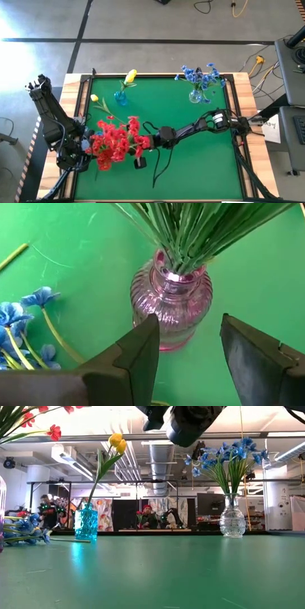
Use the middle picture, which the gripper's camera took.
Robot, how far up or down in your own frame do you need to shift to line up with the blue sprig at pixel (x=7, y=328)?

down 35mm

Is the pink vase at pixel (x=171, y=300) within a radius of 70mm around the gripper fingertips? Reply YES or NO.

YES

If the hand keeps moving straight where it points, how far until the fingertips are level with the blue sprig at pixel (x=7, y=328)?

53mm

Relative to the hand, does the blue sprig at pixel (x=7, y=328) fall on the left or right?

left

